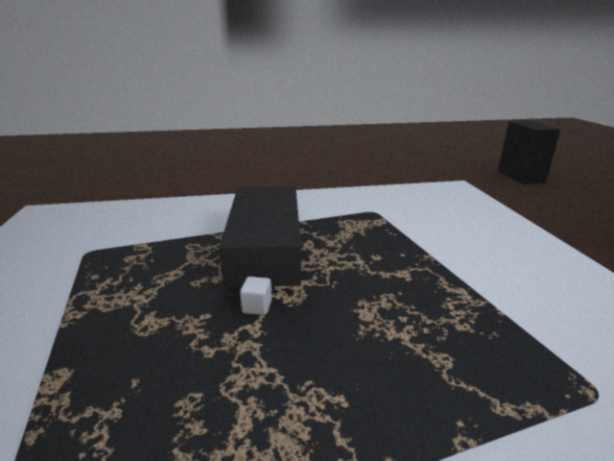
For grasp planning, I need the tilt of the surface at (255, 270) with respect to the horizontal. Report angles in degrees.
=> 90 deg.
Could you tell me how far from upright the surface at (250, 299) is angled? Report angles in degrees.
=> 1 deg.
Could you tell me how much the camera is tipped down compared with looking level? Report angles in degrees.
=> 26 deg.
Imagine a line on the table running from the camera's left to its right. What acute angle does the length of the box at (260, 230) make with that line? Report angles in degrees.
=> 87 deg.
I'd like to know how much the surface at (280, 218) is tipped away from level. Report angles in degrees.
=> 0 deg.
